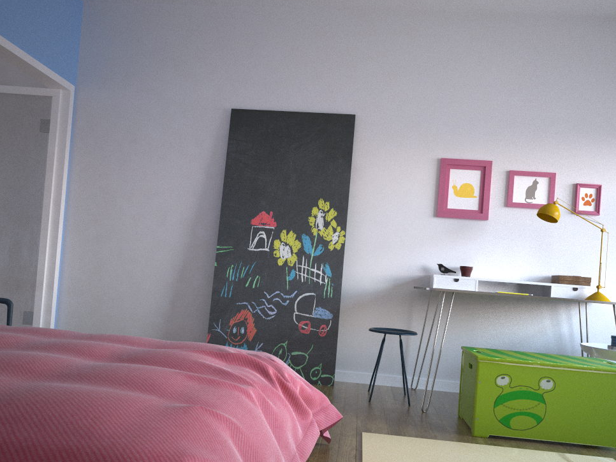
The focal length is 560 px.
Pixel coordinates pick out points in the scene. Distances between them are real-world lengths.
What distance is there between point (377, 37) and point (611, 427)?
309 centimetres

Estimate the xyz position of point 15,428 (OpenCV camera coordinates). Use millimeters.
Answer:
(-541, 365, 1022)

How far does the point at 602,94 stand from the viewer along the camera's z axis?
4.20m

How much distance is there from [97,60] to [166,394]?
12.8 feet

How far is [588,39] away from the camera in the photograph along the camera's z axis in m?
4.25

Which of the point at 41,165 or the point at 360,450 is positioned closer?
the point at 360,450

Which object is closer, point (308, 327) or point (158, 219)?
point (308, 327)

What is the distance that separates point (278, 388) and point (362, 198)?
259 centimetres

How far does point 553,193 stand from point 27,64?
3.83m

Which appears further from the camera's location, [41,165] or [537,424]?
[41,165]

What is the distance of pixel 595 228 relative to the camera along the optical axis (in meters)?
4.12

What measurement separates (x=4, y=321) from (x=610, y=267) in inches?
180

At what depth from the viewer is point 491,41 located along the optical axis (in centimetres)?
431

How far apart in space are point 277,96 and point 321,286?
1.51m

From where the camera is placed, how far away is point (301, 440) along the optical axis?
186 centimetres

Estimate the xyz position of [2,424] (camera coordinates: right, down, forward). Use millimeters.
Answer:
(-573, 361, 1034)

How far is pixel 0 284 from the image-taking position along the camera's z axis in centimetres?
437

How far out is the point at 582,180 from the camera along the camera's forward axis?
4.16m

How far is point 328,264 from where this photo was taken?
413 centimetres

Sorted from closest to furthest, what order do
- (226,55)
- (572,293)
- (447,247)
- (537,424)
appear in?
(537,424), (572,293), (447,247), (226,55)

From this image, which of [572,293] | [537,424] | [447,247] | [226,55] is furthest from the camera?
[226,55]

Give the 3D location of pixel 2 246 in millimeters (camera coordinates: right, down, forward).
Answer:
(-2381, 123, 4395)

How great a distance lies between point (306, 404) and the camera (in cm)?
214
